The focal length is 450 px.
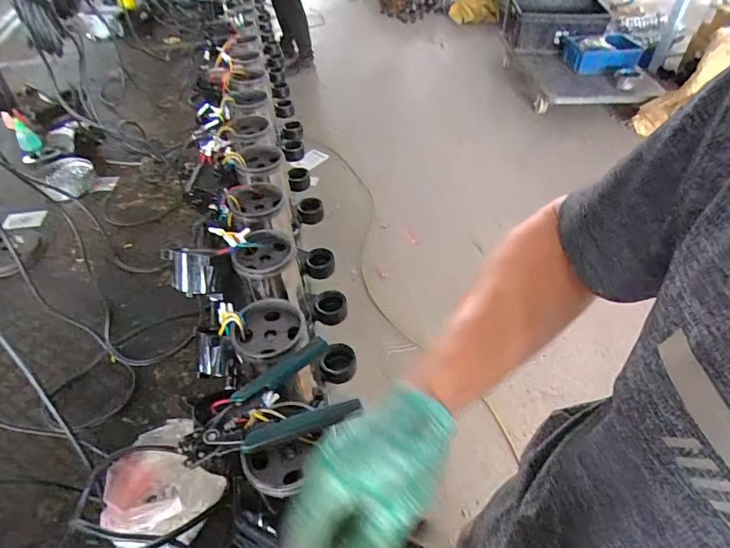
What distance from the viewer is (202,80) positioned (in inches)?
42.79

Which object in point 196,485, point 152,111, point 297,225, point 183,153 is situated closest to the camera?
point 196,485

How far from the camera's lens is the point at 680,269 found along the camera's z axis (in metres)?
0.252

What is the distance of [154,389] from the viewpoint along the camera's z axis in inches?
27.77

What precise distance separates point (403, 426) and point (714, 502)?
0.538 feet

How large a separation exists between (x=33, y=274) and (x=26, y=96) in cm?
65.3

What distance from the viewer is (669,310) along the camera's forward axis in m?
0.243

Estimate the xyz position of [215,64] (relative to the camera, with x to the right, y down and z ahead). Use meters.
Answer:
(-0.360, -0.504, 1.092)

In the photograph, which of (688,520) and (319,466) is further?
(319,466)

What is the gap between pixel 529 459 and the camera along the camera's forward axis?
0.429 meters

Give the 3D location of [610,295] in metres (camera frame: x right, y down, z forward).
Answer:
(0.200, 0.017, 0.370)

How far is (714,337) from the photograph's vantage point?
8.32 inches

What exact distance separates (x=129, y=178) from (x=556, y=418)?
3.323 feet

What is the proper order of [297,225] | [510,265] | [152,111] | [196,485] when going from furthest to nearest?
1. [152,111]
2. [297,225]
3. [196,485]
4. [510,265]

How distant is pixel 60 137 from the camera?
43.45 inches

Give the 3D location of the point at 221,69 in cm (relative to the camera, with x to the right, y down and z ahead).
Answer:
(-34.2, -49.0, 108.5)

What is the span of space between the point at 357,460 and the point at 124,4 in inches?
74.26

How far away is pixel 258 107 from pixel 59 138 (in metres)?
0.541

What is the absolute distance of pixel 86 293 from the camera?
83.4 centimetres

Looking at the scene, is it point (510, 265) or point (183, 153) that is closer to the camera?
point (510, 265)

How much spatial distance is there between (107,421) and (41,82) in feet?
4.682

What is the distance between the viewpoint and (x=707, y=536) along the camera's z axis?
0.668 ft
